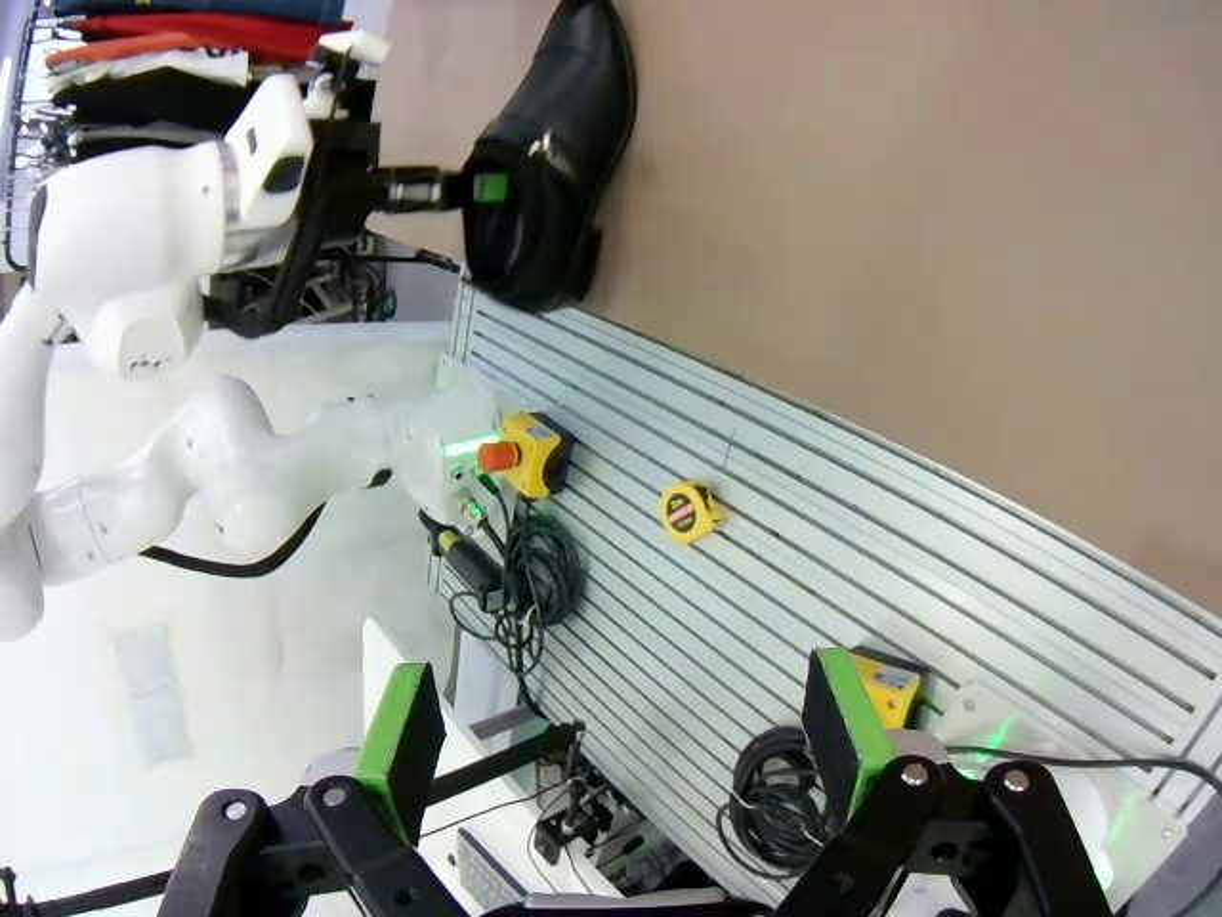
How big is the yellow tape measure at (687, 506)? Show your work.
True span: about 6.0 cm
Endpoints: (675, 483), (703, 538)
Apparent span = sqrt((703 - 675)^2 + (538 - 483)^2) = 62 px
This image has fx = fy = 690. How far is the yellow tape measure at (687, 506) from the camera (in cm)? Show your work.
Depth = focal length * true span / apparent span = 690 * 6.0 / 62 = 66.8 cm
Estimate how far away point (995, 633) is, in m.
0.477
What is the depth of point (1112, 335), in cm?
28.3
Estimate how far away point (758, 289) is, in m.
0.443
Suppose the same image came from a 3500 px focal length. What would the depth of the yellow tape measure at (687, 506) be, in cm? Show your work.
Depth = focal length * true span / apparent span = 3500 * 6.0 / 62 = 338.7 cm
